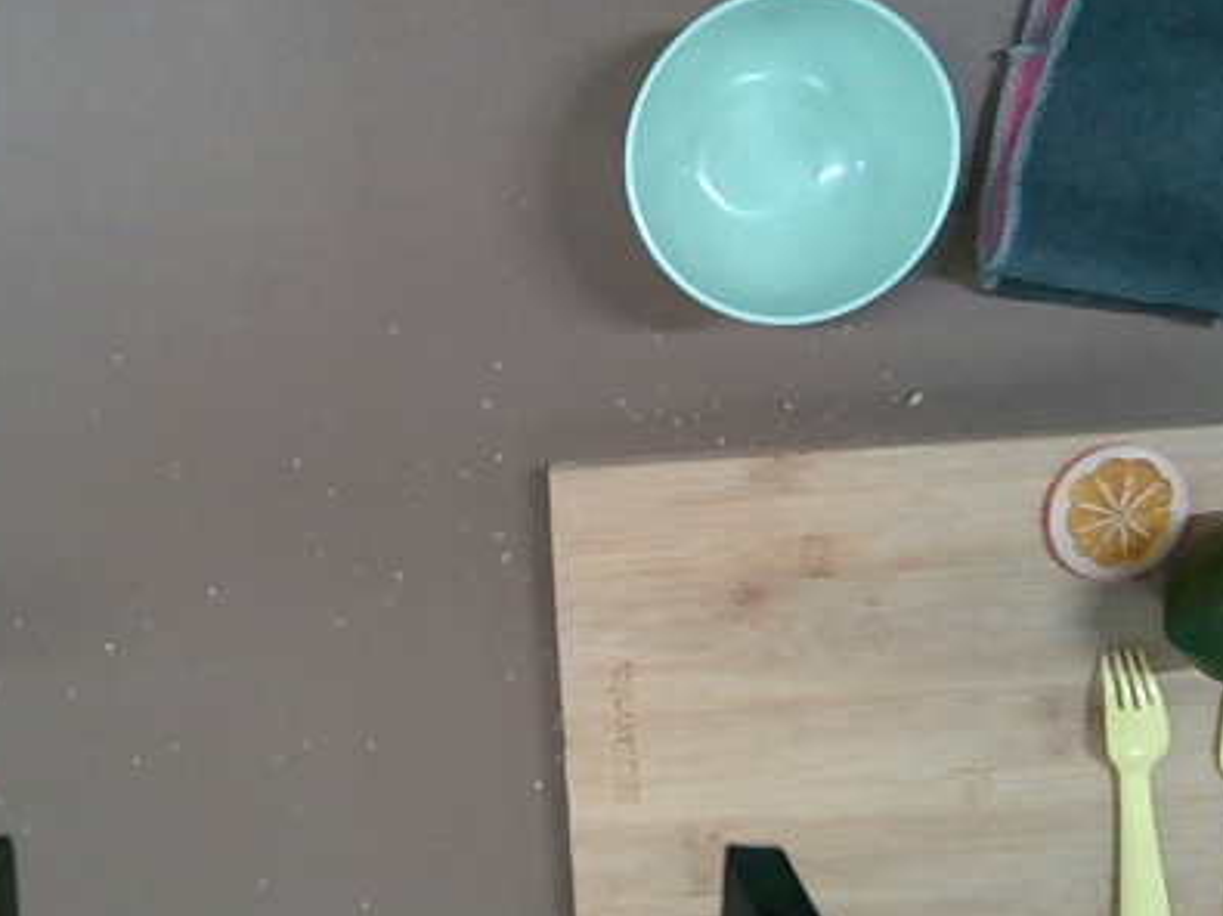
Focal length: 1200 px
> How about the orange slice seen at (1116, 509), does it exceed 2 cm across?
yes
